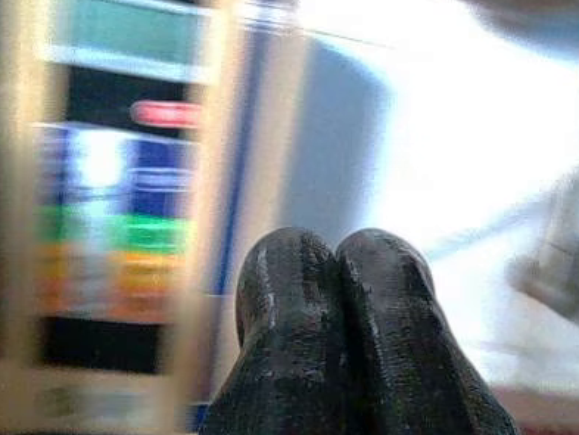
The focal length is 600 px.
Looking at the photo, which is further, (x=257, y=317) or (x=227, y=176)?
(x=227, y=176)

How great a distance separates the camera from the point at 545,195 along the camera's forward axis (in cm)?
50.7

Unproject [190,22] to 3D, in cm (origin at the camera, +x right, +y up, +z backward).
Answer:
(-4.7, 9.2, -28.3)

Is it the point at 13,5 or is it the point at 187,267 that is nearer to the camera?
the point at 13,5

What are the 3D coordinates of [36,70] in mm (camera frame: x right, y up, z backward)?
(-118, 68, -278)

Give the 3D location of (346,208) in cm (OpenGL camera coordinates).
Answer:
(4.8, 0.7, -49.2)

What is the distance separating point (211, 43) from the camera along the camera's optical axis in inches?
11.30

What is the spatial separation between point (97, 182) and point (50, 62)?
59 millimetres

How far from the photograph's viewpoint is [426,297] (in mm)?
77

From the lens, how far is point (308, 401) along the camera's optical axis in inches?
2.37

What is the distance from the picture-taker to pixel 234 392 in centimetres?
6.5

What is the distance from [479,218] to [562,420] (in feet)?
0.639

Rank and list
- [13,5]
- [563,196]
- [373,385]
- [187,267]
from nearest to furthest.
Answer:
[373,385]
[13,5]
[187,267]
[563,196]

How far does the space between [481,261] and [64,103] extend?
1.220 feet

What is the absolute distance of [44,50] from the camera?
0.277 metres

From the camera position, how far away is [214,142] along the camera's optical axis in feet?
0.981

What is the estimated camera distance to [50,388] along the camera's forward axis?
12.56 inches

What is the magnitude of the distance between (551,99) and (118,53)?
367 mm

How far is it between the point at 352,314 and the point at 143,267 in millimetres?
246

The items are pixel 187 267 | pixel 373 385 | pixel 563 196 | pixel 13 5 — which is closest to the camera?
pixel 373 385

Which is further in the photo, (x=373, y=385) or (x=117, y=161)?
(x=117, y=161)

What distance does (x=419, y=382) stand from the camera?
0.207ft
